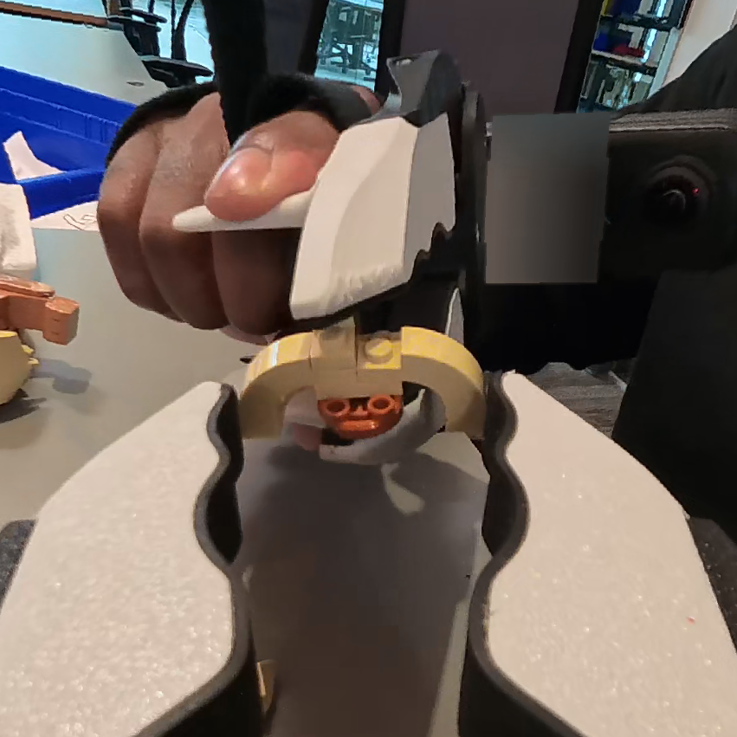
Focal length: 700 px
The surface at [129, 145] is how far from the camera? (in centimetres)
The camera is 21.6 centimetres from the surface at [129, 145].

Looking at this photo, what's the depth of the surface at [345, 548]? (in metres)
Its depth is about 0.273 metres.

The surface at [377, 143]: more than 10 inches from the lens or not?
Nope

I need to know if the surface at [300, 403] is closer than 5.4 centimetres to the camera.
Nope

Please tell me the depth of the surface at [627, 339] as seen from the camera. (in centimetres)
Roughly 42.1 centimetres.

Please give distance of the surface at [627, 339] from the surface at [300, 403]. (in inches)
About 13.1 inches apart.

